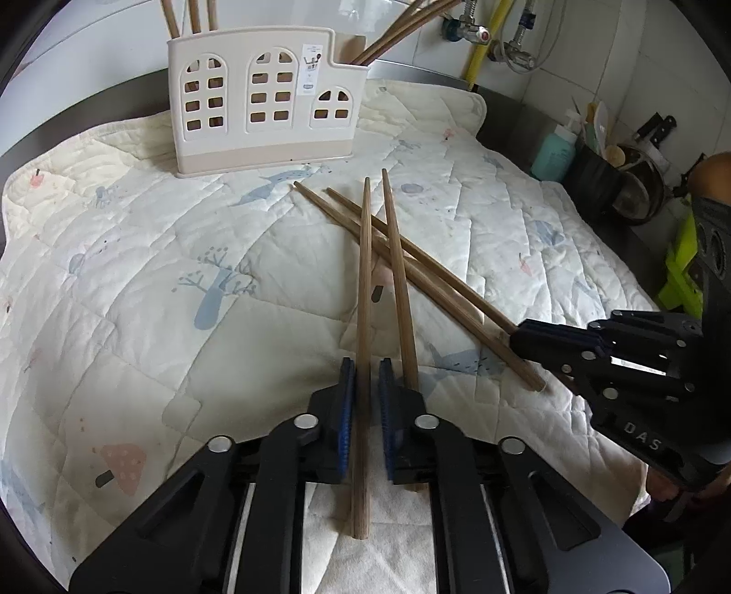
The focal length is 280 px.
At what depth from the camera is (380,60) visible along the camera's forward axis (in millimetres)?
297

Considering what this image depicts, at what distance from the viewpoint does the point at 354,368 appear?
123mm

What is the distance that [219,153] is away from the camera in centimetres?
21.3

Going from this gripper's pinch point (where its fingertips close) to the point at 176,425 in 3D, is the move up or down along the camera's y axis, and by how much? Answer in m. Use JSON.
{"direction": "down", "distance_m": 0.022}

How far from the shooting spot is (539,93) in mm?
411

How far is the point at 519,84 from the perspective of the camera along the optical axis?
16.32 inches

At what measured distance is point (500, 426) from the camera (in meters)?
0.120

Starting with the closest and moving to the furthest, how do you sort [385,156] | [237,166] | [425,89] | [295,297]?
[295,297] < [237,166] < [385,156] < [425,89]

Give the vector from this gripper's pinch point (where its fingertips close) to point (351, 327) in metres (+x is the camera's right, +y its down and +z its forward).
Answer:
(-0.009, -0.019, 0.013)

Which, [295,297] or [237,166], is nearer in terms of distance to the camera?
[295,297]

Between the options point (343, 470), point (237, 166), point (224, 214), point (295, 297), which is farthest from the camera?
point (237, 166)

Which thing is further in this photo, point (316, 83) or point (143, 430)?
point (316, 83)

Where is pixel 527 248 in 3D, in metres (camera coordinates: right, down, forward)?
(0.146, -0.044, 0.228)

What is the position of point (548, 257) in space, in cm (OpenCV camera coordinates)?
(17.2, -3.6, 22.7)

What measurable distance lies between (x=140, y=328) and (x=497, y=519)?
0.570 ft

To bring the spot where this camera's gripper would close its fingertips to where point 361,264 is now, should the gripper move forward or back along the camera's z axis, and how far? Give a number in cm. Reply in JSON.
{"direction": "forward", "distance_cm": 3.5}

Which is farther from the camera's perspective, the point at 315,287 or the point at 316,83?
the point at 316,83

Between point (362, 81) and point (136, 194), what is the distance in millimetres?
245

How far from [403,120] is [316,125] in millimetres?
189

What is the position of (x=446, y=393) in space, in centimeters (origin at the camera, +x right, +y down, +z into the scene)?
(3.8, 4.8, 12.8)

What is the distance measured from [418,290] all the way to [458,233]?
82mm

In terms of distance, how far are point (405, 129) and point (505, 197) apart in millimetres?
189

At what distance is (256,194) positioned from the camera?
207mm

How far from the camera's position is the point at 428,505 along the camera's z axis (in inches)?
3.61

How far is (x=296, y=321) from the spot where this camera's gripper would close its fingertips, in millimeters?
43

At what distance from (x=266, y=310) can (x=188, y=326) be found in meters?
0.044

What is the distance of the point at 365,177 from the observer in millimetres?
254
